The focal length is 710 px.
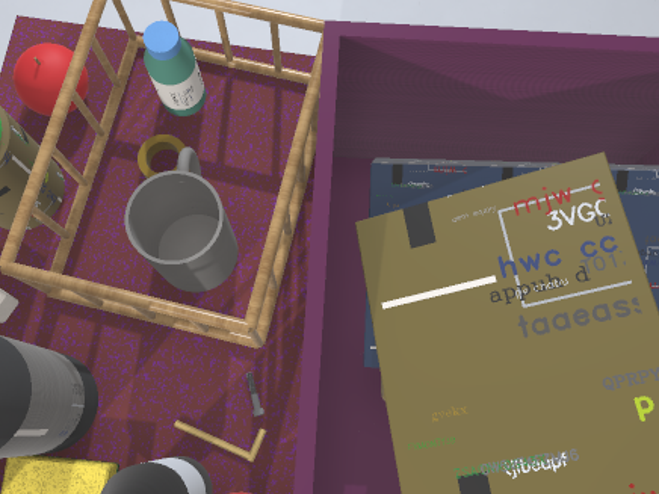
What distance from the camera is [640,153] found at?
63.7 centimetres

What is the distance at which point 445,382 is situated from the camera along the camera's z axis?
1.366ft

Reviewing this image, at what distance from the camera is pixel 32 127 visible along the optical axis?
685mm

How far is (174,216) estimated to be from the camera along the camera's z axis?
2.131 ft

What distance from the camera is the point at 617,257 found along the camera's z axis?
16.01 inches

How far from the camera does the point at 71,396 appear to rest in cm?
55.2

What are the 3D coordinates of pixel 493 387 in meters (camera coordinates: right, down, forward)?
(0.093, 0.080, 0.406)

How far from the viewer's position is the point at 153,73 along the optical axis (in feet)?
2.024

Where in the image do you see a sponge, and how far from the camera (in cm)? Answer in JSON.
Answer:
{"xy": [49, 491], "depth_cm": 57.1}

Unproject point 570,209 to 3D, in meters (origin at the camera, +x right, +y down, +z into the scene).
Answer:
(0.143, -0.022, 0.425)

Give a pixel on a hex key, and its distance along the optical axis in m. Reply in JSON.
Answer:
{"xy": [222, 443], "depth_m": 0.611}

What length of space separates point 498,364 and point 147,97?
45.4cm

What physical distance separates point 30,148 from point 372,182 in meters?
0.294

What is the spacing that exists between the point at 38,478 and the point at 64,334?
12.8 cm

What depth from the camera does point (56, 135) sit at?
57.0 centimetres
